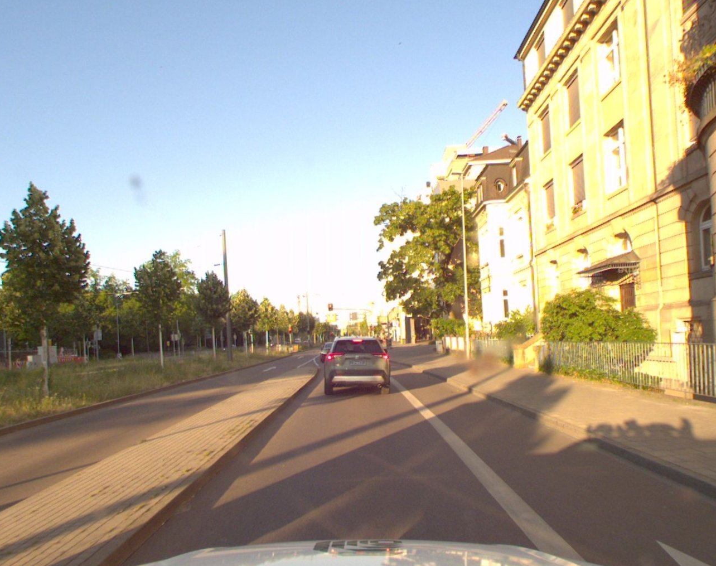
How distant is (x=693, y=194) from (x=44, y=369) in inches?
770

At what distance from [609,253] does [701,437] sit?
1535 cm

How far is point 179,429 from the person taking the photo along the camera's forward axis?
9295mm

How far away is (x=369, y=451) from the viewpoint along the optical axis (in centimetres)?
725

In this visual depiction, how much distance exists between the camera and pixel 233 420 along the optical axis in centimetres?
986

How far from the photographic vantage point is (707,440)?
6.88m

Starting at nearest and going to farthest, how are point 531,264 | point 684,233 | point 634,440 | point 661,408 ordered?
point 634,440 < point 661,408 < point 684,233 < point 531,264

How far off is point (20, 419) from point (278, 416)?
5625mm

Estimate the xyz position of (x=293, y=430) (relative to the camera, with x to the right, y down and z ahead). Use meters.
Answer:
(-1.12, 2.51, 9.04)

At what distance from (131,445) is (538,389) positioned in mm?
9810

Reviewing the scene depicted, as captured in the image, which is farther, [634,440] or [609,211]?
[609,211]

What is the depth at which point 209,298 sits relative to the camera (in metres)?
35.1

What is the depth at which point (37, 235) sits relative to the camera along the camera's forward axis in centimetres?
1564

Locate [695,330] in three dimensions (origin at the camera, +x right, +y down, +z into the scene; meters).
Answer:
(9.95, 1.42, 16.09)

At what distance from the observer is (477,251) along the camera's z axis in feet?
149

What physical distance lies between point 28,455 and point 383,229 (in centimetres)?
3826

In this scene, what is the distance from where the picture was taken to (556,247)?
87.2ft

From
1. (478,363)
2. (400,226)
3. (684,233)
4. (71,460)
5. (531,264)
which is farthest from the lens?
(400,226)

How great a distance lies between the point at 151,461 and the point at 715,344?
9056mm

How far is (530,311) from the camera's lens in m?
29.7

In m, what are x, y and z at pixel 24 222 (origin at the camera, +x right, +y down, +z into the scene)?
(-9.76, -1.71, 15.88)

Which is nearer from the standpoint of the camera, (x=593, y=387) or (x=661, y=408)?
(x=661, y=408)

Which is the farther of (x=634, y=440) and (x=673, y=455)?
(x=634, y=440)
